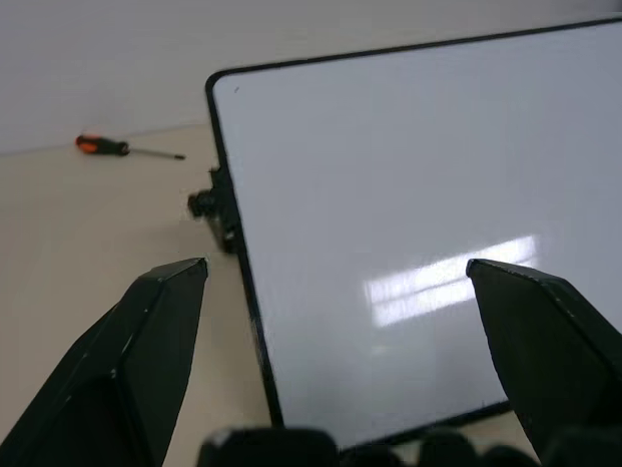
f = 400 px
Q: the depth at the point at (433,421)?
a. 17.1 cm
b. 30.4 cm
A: a
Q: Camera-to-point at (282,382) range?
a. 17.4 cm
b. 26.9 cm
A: a
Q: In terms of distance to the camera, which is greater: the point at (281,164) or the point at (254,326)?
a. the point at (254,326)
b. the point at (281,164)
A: b
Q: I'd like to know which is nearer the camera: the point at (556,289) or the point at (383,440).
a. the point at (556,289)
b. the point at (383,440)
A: a
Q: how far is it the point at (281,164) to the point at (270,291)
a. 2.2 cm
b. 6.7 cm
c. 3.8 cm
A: b
